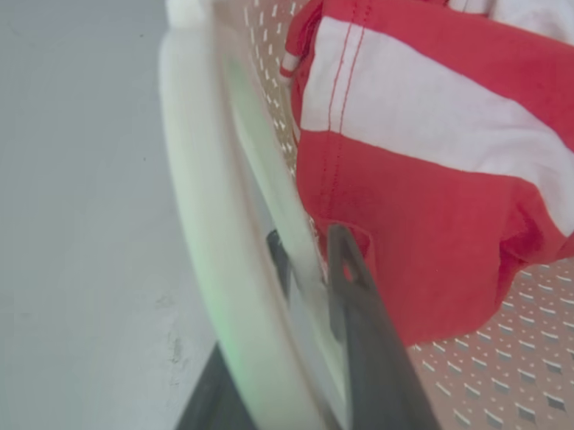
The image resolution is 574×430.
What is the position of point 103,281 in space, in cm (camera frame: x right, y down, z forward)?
(-13.6, 5.0, 28.1)

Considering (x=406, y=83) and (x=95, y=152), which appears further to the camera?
(x=95, y=152)

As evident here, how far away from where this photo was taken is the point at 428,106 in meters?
0.154

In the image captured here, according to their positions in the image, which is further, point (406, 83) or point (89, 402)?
point (89, 402)

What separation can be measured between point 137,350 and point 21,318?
9.0 cm

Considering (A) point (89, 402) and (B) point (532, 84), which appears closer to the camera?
(B) point (532, 84)

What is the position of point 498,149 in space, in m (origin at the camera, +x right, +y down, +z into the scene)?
(0.094, -0.029, 0.153)

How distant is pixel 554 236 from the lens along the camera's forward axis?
0.523ft

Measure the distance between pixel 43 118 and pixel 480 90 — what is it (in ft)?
0.920

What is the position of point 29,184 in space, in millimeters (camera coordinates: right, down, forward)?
(-184, -22, 273)

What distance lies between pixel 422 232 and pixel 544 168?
0.205 feet

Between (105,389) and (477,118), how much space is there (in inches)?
12.35

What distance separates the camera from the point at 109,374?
11.24 inches

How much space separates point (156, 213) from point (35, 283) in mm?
105

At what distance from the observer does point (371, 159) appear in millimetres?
163

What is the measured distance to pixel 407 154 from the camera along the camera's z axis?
0.159 m

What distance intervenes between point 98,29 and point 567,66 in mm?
282

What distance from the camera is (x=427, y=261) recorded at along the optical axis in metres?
0.158

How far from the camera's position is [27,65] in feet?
0.855

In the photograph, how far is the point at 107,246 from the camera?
279 millimetres

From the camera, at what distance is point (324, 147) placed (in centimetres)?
16.5
